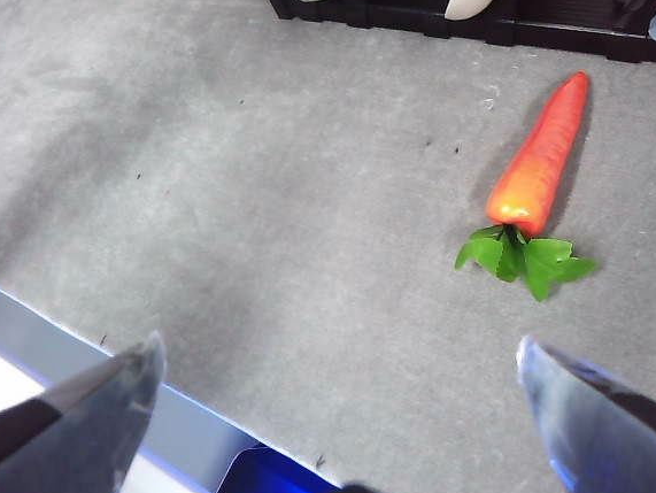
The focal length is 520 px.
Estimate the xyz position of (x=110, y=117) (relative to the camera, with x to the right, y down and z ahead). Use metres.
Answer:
(-0.225, -0.134, 0.551)

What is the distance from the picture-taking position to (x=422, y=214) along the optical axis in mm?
389

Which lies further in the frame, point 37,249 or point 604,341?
point 37,249

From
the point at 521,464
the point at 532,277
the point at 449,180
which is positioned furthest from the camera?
the point at 449,180

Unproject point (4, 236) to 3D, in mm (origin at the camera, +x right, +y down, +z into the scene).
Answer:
(-326, -10, 536)

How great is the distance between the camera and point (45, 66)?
62.7cm

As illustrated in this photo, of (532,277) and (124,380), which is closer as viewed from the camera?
(124,380)

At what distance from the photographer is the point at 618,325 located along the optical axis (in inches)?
12.43

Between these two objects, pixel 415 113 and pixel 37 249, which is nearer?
pixel 415 113

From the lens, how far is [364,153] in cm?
42.7

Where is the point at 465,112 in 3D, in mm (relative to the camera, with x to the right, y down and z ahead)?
(110, -107, 410)

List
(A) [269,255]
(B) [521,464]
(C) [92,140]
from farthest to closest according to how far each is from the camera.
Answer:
1. (C) [92,140]
2. (A) [269,255]
3. (B) [521,464]

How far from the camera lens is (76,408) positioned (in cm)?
9.4

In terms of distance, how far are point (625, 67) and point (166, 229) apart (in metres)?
0.393

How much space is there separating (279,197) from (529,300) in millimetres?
215

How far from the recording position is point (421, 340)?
1.162 feet

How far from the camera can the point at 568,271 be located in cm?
31.3

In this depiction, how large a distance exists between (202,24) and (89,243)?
0.258 metres

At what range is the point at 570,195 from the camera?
0.357 m

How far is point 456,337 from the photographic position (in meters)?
0.347

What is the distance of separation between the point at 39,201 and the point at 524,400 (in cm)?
48.9

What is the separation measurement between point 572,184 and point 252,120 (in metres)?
0.281

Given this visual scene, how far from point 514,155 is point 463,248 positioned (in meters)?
0.096
